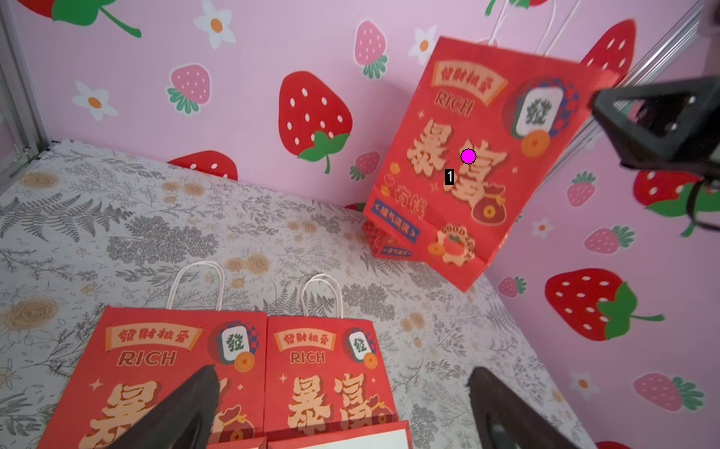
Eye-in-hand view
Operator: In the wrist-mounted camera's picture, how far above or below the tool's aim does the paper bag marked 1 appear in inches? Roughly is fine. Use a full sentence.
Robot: Seen from the wrist camera, the paper bag marked 1 sits off the gripper axis vertically, at 1 inch up.
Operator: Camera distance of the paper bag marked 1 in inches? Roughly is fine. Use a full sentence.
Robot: The estimated depth of the paper bag marked 1 from the camera is 13 inches.
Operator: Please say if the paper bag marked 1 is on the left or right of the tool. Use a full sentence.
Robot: Horizontally, the paper bag marked 1 is offset from the gripper to the right.
